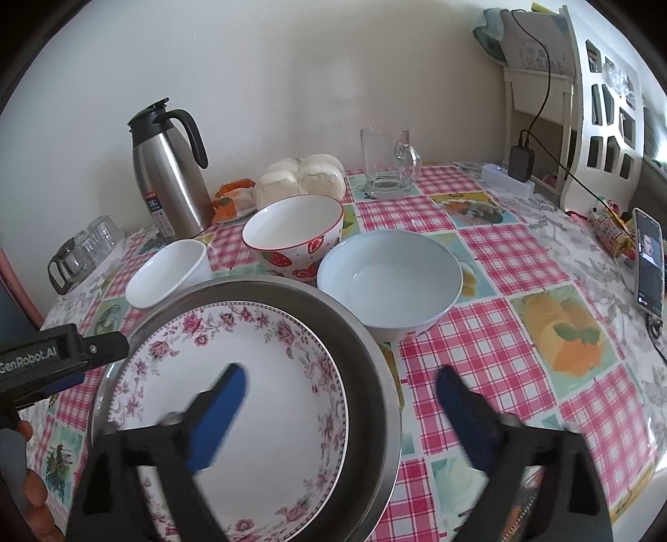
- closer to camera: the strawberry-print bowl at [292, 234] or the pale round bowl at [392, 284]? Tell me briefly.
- The pale round bowl, by the look of it.
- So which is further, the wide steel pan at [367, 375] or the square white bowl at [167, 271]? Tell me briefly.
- I think the square white bowl.
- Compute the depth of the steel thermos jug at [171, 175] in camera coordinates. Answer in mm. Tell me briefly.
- 343 millimeters or so.
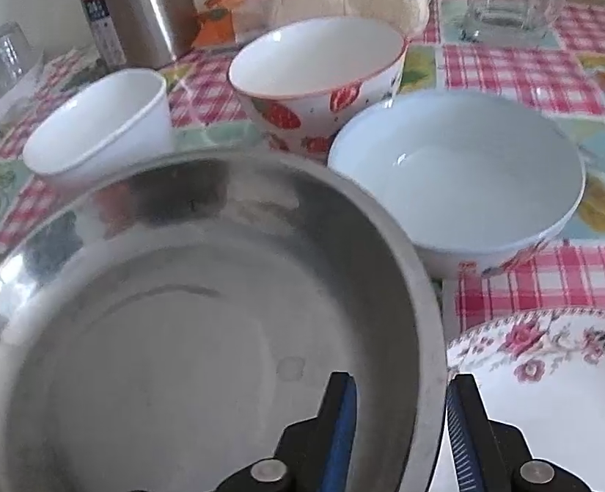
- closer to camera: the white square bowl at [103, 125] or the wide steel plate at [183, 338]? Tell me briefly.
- The wide steel plate, by the look of it.
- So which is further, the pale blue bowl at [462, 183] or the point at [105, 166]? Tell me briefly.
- I think the point at [105, 166].
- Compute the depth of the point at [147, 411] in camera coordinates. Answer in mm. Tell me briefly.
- 172 millimeters or so.
